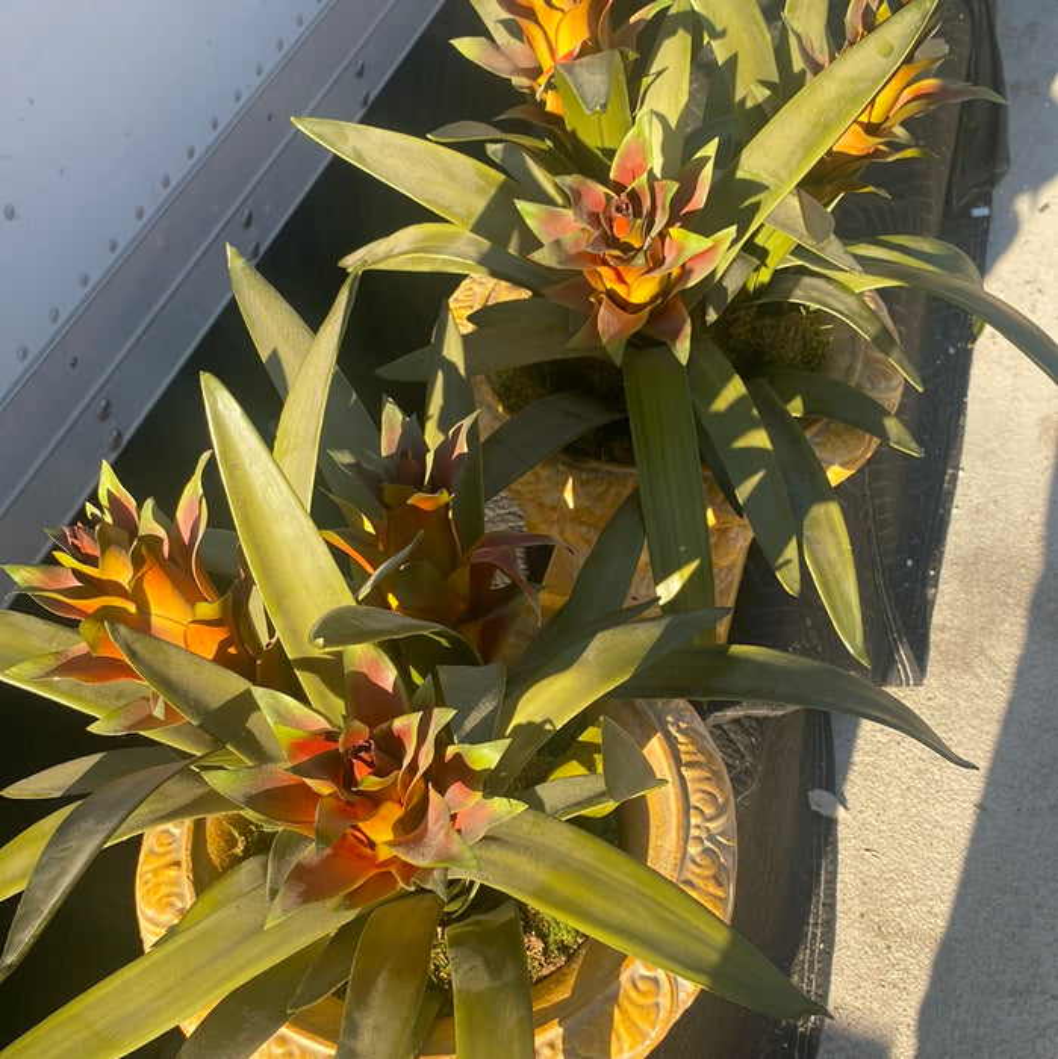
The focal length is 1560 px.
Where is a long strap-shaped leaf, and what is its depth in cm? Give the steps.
Location: (628, 909)
Edge pixels: (489, 834), (816, 1012)
Apparent span = √((816 - 489)² + (1012 - 834)²) = 372 px
Physical span ≈ 20.5 cm
Distance = focal length · physical span / apparent span = 1560 · 20.5 / 372 = 86.0 cm
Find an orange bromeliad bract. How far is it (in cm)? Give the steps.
Location: (370, 796)
Edge pixels: (206, 778), (521, 805)
Apparent span = √((521 - 206)² + (805 - 778)²) = 316 px
Physical span ≈ 16.8 cm
Distance = focal length · physical span / apparent span = 1560 · 16.8 / 316 = 82.9 cm
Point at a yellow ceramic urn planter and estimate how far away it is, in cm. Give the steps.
Location: (595, 968)
Edge pixels: (146, 946), (731, 873)
Apparent span = √((731 - 146)² + (946 - 873)²) = 590 px
Physical span ≈ 38.5 cm
Distance = focal length · physical span / apparent span = 1560 · 38.5 / 590 = 101.8 cm
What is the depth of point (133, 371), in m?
1.338
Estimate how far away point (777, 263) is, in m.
1.242
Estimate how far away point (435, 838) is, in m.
0.812
